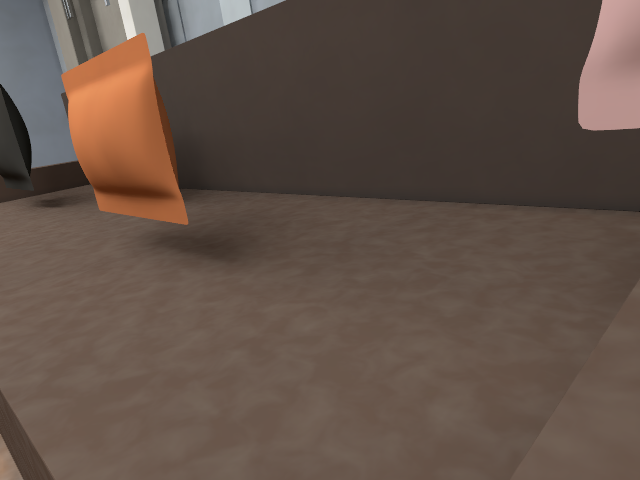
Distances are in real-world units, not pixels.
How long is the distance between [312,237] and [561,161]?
0.574m

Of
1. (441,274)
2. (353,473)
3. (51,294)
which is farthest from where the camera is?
(51,294)

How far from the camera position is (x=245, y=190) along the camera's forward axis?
72.53 inches

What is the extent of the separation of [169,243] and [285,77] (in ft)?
2.256

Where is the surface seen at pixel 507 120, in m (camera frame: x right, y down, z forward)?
(0.431, -0.275, 1.027)

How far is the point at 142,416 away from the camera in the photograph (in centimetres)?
47.9

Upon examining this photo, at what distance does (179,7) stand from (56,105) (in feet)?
7.791

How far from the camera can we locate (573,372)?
0.449 metres

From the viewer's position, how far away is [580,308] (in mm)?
568

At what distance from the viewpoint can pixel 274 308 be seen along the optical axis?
69.8 cm

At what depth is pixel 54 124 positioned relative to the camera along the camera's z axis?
433.0 centimetres

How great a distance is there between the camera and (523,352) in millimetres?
494

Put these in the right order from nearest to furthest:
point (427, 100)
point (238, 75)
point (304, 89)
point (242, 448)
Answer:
point (242, 448) < point (427, 100) < point (304, 89) < point (238, 75)

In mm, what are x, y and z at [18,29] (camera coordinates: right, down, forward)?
(-2732, -1908, 4050)

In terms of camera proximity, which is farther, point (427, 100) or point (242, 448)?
point (427, 100)

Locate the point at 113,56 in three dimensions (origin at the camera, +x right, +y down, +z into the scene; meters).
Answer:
(-0.420, -0.373, 0.909)

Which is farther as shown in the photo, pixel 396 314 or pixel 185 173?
pixel 185 173

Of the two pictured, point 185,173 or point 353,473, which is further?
point 185,173

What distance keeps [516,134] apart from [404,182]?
0.338 meters

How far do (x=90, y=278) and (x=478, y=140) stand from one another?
37.64 inches

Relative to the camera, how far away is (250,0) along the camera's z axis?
224.0cm

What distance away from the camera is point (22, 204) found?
2526 millimetres

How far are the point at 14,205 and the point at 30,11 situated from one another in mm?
2630
